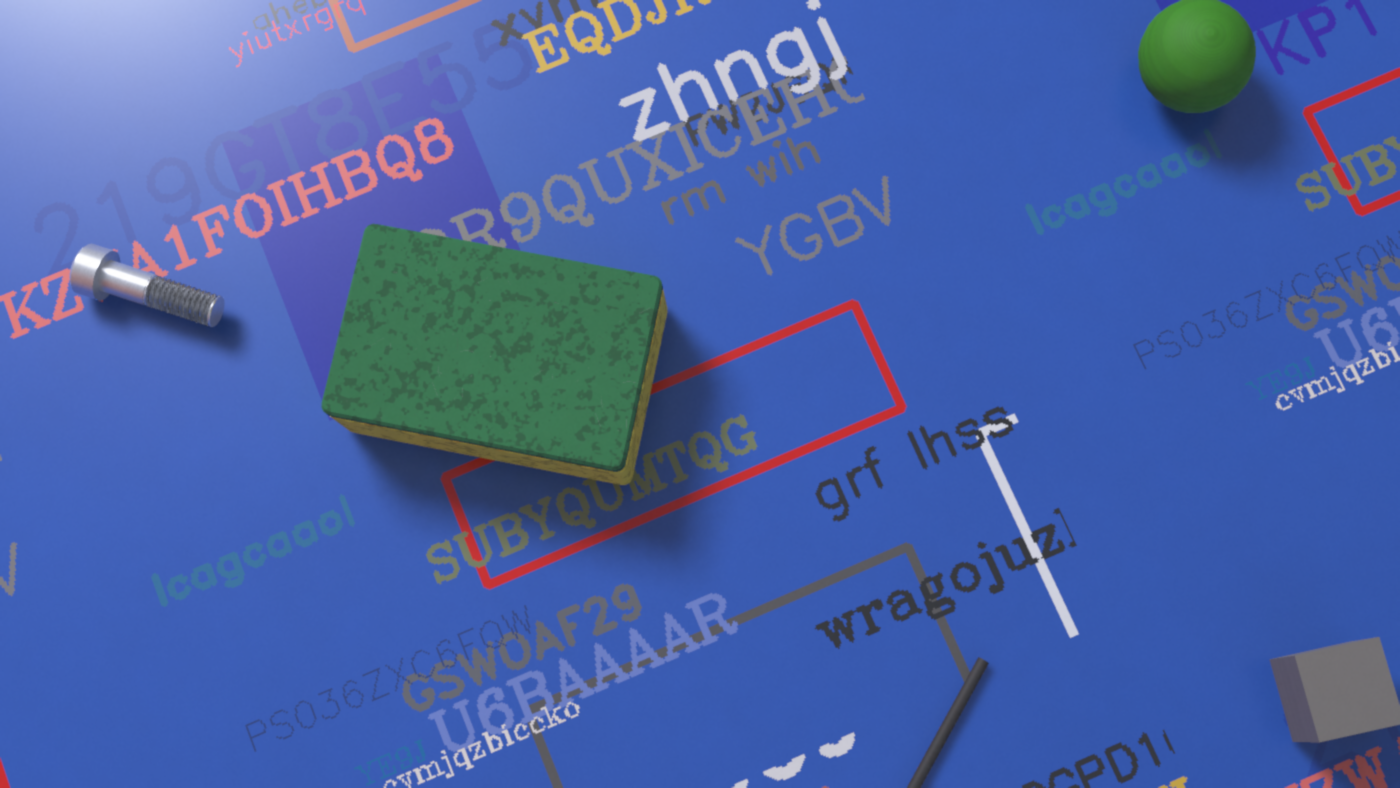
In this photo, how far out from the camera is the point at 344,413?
1.857 ft

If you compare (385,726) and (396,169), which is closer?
(385,726)

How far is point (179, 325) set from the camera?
613 mm

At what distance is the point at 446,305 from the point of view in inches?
22.53

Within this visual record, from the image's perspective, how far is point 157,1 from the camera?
63.8cm

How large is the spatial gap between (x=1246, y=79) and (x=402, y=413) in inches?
12.23

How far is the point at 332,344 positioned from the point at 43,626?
0.14m

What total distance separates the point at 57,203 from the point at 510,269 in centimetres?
18.0

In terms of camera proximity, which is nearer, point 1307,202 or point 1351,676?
point 1351,676

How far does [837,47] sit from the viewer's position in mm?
624

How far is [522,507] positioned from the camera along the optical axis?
59.5cm

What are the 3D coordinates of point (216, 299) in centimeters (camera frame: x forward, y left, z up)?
(60.0, 17.0, 3.3)

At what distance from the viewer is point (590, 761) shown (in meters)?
0.58

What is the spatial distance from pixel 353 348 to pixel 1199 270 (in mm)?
296

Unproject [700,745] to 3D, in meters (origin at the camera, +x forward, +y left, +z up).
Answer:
(0.577, 0.000, -0.119)

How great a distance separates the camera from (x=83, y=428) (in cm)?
60.6
